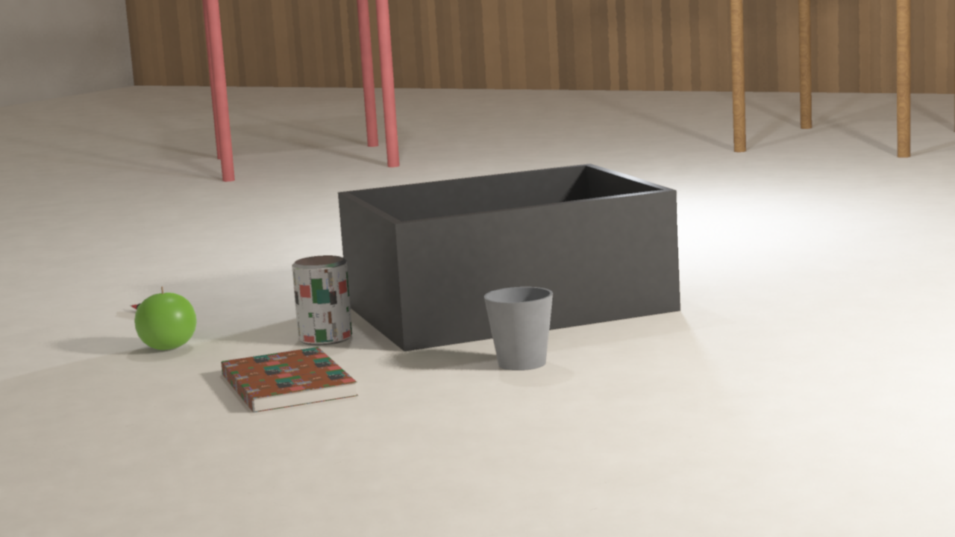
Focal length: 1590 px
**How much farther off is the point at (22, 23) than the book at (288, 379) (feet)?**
12.5 feet.

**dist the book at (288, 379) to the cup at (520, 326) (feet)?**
0.9 feet.

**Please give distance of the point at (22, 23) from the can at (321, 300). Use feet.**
13.1 feet.

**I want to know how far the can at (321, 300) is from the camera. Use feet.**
7.0 feet.

